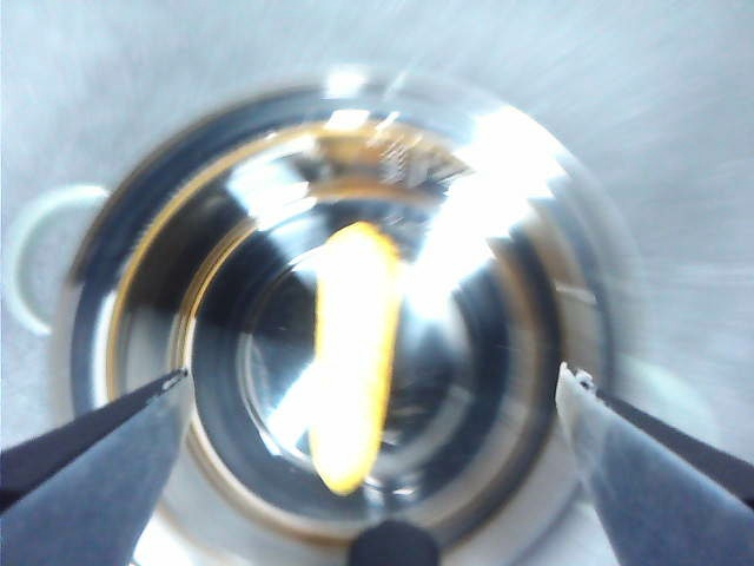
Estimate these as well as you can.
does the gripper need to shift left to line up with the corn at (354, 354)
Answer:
yes
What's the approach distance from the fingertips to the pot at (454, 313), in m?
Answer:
0.170 meters
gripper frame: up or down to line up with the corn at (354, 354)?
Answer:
down
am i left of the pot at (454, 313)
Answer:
yes
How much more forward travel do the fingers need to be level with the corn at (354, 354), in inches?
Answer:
4.4 inches
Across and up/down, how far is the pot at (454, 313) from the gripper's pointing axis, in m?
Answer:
right 0.041 meters, then down 0.058 meters
